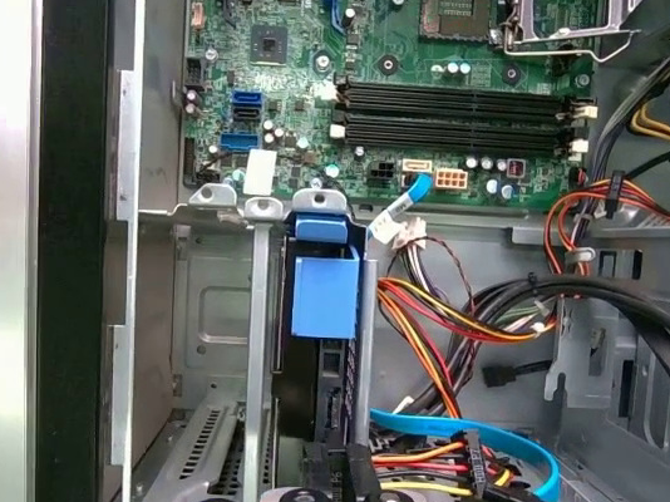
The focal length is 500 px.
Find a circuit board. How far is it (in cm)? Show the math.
Location: (275, 35)
Edges: (186, 75), (588, 91)
Span in pixels = √((588 - 186)² + (91 - 75)²) = 402 px
Actual span ≈ 24.1 cm
Distance = focal length × actual span / span in pixels = 500 × 24.1 / 402 = 30.0 cm
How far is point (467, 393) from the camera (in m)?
0.325
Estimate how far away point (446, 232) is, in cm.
31.2
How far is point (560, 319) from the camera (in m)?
0.263
